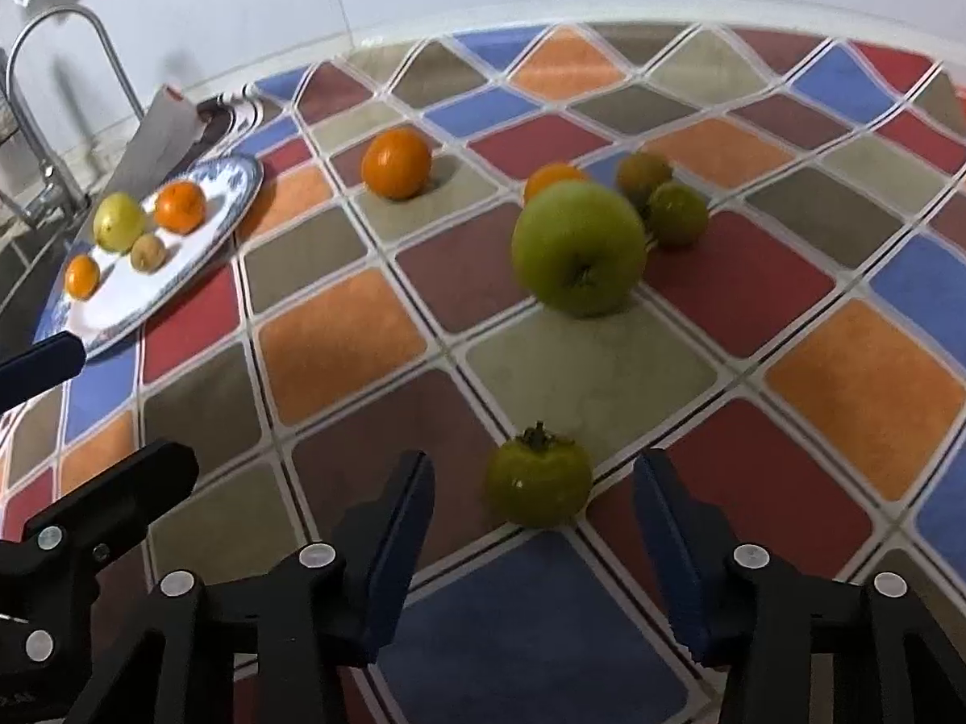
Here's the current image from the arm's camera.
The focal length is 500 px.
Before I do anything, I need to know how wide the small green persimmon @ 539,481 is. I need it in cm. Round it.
3
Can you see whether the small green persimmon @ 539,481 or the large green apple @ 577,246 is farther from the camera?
large green apple
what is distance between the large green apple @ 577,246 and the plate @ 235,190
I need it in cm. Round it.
28
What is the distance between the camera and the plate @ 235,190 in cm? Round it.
30
